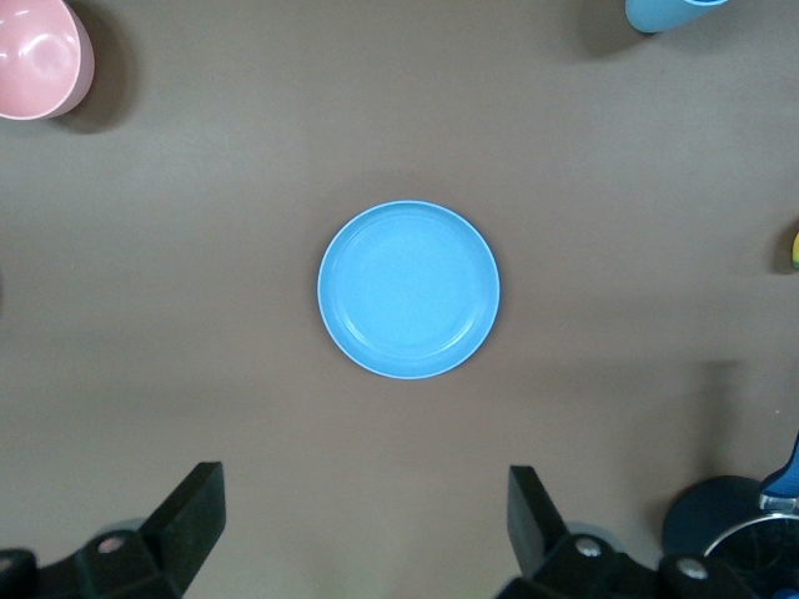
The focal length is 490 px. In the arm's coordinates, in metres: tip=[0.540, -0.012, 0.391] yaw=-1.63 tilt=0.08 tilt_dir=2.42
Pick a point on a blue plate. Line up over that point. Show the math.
Blue plate: at (408, 277)
Where the gripper would land: (405, 294)
Error right in the picture ~ 0.004 m
Error up in the picture ~ 0.019 m
Picture right, in the arm's axes = (cos(yaw), sin(yaw)) = (cos(-1.63), sin(-1.63)) = (-0.059, -0.998)
Picture up, in the arm's axes = (-sin(yaw), cos(yaw)) = (0.998, -0.059)
Move = error right * picture right + error up * picture up = 0.004 * (-0.059, -0.998) + 0.019 * (0.998, -0.059) = (0.019, -0.005) m
Target = tip + move = (0.540, -0.012) + (0.019, -0.005) = (0.559, -0.017) m
Length of the move = sqrt(0.019**2 + (-0.005)**2) = 0.01965 m
Lined up to begin with (within 0.02 m)? 0.01965 < 0.02, so yes
